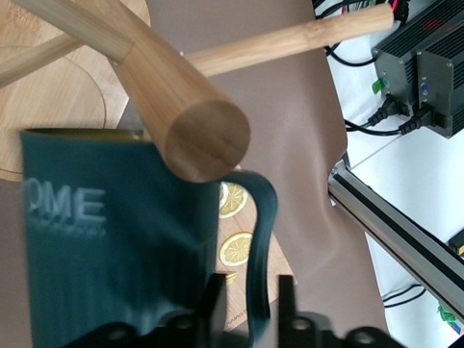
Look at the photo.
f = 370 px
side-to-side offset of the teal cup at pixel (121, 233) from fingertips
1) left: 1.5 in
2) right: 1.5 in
1) left: 1.5 in
